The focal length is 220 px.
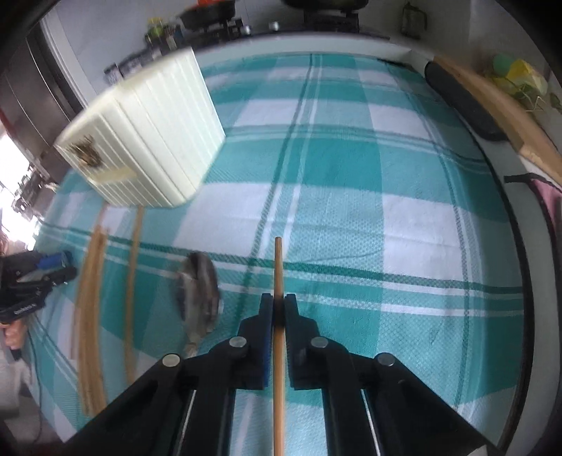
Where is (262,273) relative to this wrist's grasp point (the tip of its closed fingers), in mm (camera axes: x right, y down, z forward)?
(-12, -13, 28)

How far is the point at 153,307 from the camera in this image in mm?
157

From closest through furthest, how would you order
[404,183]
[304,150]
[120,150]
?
[120,150] → [404,183] → [304,150]

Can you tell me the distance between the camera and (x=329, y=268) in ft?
0.495

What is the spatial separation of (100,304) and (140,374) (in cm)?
9.1

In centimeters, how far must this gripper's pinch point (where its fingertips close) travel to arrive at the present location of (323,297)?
3.3

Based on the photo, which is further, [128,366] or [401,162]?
[401,162]

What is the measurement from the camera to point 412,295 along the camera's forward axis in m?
0.130

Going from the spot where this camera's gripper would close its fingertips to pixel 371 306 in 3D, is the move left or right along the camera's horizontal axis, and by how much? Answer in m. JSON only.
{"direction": "right", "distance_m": 0.063}

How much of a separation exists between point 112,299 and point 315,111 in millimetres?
326

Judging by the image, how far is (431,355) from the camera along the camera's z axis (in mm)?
108

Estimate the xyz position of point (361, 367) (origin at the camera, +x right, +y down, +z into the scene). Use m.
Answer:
(0.029, 0.043, 0.062)

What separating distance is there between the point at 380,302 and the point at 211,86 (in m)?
0.478

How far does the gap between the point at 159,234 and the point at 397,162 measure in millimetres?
250

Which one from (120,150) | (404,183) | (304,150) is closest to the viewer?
(120,150)

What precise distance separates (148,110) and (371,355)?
0.233 metres

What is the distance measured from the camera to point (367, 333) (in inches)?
4.95

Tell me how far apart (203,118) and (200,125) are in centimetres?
1.1

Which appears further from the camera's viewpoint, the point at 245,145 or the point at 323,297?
the point at 245,145

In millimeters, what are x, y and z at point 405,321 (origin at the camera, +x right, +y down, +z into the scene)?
(89, 55, 124)

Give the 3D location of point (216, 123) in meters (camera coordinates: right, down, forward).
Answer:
(-0.069, -0.135, 0.212)

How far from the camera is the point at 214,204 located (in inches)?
7.68

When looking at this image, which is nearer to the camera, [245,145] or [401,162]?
[401,162]

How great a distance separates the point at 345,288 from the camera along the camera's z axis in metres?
0.142

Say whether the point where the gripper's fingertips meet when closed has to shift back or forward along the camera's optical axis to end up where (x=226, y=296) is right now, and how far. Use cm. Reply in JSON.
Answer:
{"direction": "forward", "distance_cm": 2.4}

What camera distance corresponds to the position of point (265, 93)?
289mm

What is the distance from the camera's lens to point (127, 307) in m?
0.159
